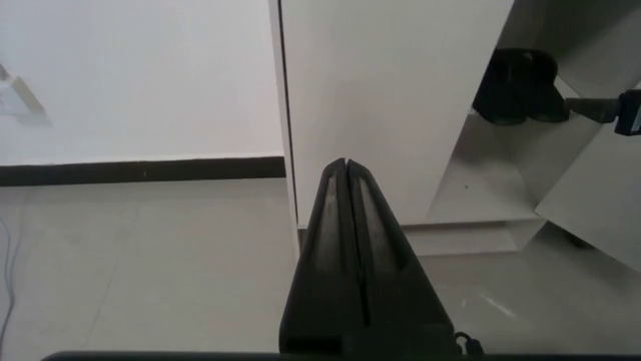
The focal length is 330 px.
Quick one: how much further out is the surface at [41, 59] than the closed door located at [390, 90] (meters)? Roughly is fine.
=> 0.18m
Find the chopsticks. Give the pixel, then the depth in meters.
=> Not in view
